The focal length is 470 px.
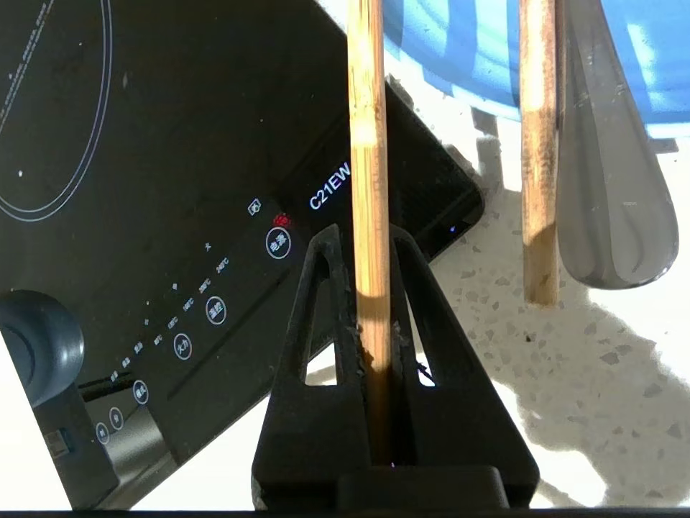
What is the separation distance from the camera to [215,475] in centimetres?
21.6

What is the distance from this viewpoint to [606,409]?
0.14 m

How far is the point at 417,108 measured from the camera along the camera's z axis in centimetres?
16.1

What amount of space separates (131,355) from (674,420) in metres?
0.23

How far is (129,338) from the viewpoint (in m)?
0.24

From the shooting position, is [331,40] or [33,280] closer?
[331,40]

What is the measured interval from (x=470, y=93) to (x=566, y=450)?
0.11 metres

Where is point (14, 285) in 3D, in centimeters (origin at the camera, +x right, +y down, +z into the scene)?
(-22.7, 1.8, 30.7)

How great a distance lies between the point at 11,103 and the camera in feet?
0.95

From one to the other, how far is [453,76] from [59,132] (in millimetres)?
237

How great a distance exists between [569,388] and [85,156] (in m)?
0.26

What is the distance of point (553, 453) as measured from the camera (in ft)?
0.48

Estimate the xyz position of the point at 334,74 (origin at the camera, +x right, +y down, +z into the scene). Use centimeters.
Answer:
(-0.4, -6.7, 17.2)

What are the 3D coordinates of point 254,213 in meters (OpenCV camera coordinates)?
(-0.039, -0.019, 0.194)

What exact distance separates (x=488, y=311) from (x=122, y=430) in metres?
0.21

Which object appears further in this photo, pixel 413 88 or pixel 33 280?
pixel 33 280

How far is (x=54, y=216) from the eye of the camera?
274mm

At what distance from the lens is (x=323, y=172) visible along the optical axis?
175 mm

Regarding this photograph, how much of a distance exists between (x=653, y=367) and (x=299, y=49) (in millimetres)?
157

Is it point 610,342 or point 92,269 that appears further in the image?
point 92,269

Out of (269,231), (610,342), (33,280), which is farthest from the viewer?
(33,280)

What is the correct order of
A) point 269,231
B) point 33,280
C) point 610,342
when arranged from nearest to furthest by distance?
point 610,342, point 269,231, point 33,280

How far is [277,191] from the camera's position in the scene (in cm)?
18.7
